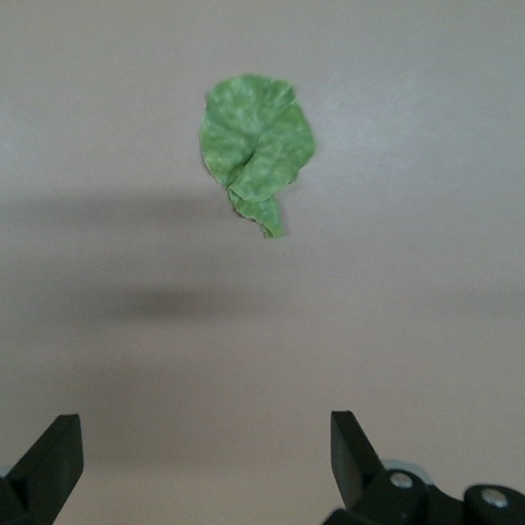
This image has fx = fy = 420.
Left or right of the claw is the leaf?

right

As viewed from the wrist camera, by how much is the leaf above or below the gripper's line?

up: 14.4 cm

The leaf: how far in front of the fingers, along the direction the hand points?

approximately 24.4 cm

